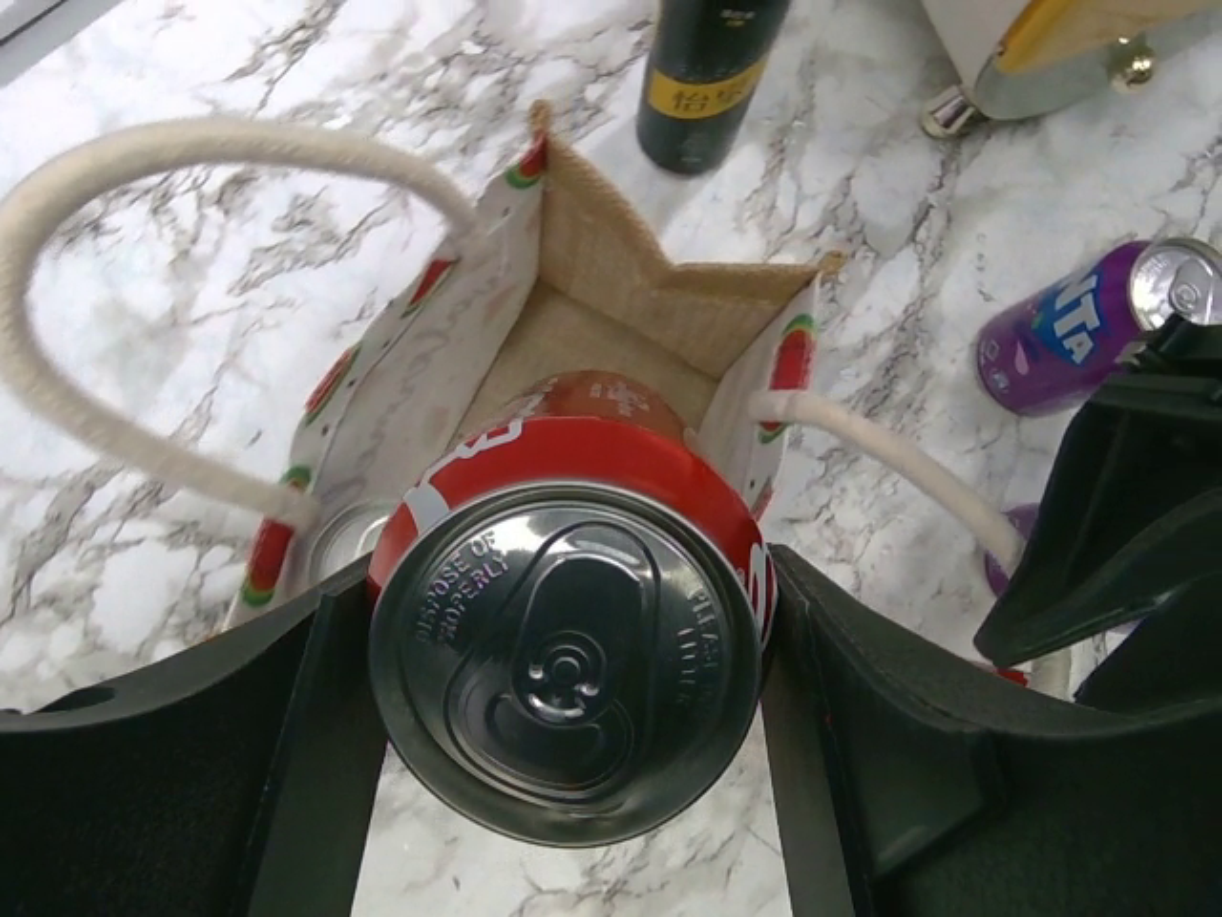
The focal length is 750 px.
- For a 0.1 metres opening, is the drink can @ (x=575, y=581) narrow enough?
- yes
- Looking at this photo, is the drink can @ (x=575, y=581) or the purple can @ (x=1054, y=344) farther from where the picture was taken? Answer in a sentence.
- Of the drink can @ (x=575, y=581) and the purple can @ (x=1054, y=344), the one sitting further away is the purple can.
